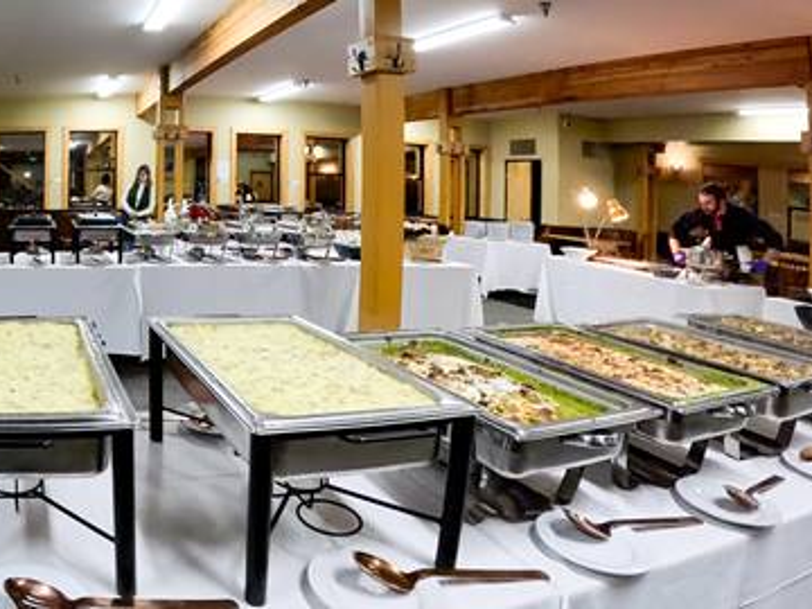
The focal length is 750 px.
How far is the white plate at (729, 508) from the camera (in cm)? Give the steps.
Edges: (672, 489), (779, 515)
Actual size parallel to the image plane ~ 19.2 cm
Apparent size = sqrt((779 - 672)**2 + (515 - 489)**2) = 110 px
Distance from the camera = focal length * actual size / apparent size = 750 * 19.2 / 110 = 130.9 cm
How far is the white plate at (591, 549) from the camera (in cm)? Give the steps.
Edges: (532, 523), (648, 570)
Actual size parallel to the image plane ~ 19.1 cm
Apparent size = sqrt((648 - 532)**2 + (570 - 523)**2) = 125 px
Distance from the camera = focal length * actual size / apparent size = 750 * 19.1 / 125 = 114.6 cm
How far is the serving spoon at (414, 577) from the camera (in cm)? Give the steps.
Edges: (352, 559), (548, 580)
Actual size parallel to the image plane ~ 27.8 cm
Apparent size = sqrt((548 - 352)**2 + (580 - 559)**2) = 197 px
Distance from the camera = focal length * actual size / apparent size = 750 * 27.8 / 197 = 105.8 cm
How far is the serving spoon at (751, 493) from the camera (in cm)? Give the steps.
Edges: (725, 493), (784, 479)
Actual size parallel to the image plane ~ 10.7 cm
Apparent size = sqrt((784 - 725)**2 + (493 - 479)**2) = 61 px
Distance from the camera = focal length * actual size / apparent size = 750 * 10.7 / 61 = 131.6 cm
